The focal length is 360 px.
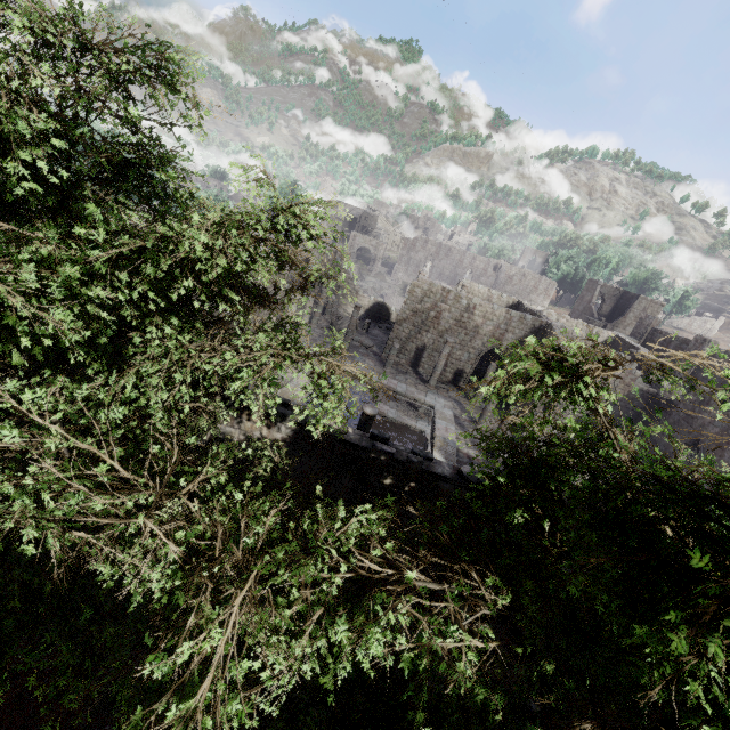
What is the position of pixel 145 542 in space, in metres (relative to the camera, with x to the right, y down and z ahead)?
(-2.52, 2.04, 4.19)

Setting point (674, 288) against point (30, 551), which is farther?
point (674, 288)

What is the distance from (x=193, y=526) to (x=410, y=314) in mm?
24834

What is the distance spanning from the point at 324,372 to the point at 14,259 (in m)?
4.26

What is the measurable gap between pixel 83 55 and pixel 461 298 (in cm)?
2531

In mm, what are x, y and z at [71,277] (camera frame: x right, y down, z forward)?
(-3552, -1055, 4414)

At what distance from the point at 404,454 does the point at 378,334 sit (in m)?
24.9

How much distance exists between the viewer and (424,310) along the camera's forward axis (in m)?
28.0

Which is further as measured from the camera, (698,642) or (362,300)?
(362,300)

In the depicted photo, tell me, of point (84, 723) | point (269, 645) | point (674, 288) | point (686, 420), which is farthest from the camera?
point (674, 288)

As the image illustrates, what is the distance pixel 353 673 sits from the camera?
446cm

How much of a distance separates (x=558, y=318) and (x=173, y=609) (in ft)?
126

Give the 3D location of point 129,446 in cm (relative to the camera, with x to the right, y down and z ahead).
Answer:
(-341, 118, 528)

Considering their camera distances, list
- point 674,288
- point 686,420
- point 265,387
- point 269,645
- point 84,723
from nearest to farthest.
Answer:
point 269,645
point 265,387
point 84,723
point 686,420
point 674,288

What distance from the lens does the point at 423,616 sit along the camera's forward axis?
3641 mm

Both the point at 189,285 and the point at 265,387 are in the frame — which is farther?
the point at 265,387

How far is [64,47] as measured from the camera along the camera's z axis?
432 centimetres

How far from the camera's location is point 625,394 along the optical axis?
27344 millimetres

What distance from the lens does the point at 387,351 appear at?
29.5m

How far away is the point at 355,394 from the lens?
23.0 metres

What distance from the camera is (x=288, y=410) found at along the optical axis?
34.3ft

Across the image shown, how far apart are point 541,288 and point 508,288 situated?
592cm

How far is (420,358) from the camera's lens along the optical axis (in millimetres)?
29453
